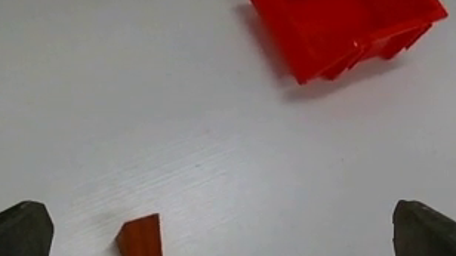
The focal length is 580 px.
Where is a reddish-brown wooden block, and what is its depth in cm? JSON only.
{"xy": [139, 237], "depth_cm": 45.6}
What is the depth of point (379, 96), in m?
0.64
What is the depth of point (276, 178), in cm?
55.5
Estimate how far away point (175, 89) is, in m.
0.56
